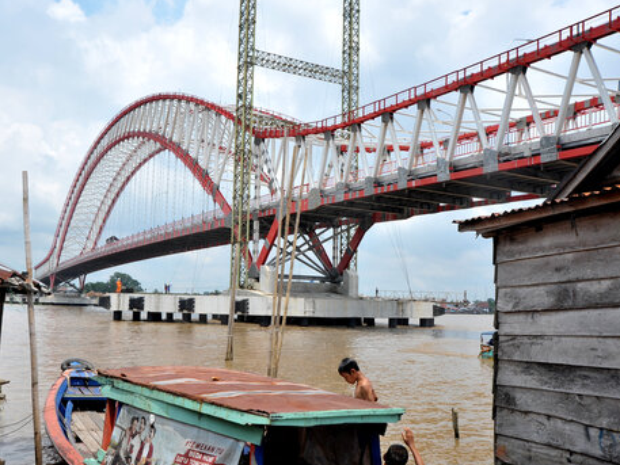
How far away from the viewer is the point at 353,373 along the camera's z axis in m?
6.49

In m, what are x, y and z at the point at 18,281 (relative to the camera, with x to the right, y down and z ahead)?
(-3.74, 0.63, 6.92)

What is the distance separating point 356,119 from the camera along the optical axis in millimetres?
35911

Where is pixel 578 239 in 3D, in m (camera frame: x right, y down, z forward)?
(2.42, 0.06, 5.19)

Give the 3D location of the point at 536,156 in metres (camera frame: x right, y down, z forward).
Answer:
(9.70, -3.26, 24.56)

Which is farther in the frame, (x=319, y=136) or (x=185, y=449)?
(x=319, y=136)

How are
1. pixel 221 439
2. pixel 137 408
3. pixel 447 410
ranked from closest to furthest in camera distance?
pixel 221 439 → pixel 137 408 → pixel 447 410

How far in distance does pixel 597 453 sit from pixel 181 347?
23.0 m

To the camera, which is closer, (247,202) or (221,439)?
(221,439)

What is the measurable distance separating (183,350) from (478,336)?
25.4 m

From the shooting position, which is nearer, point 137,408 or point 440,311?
point 137,408

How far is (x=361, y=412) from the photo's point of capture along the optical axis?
15.8 ft

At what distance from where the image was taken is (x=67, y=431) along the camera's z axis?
8.51 meters

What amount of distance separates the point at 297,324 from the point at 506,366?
37668 millimetres

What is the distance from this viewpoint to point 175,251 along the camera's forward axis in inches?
2676

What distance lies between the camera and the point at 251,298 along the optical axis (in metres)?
39.7

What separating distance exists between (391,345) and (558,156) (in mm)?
12783

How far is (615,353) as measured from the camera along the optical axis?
4776 millimetres

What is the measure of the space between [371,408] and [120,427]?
318 cm

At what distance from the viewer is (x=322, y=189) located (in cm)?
3858

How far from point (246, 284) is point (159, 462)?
38611 millimetres

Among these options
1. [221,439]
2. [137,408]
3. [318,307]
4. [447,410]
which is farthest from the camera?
[318,307]

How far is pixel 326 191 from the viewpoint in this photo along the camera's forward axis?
38278mm
